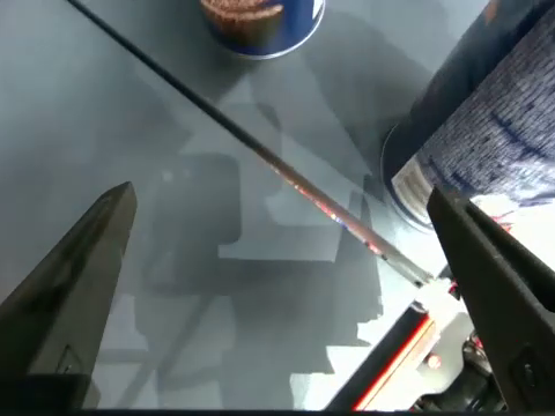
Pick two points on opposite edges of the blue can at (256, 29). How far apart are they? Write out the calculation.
Actual size ≈ 5.4 cm
Opposite edges: (209, 29), (315, 29)
Apparent size = 315 − 209 = 106 px
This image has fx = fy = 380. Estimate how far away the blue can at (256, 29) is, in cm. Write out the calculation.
Distance = focal length × actual size / apparent size = 380 × 5.4 / 106 = 19.4 cm
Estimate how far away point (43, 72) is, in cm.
21.6
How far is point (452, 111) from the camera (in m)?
0.106
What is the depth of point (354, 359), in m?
0.172
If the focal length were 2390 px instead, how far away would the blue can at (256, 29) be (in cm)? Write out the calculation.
Distance = focal length × actual size / apparent size = 2390 × 5.4 / 106 = 121.8 cm
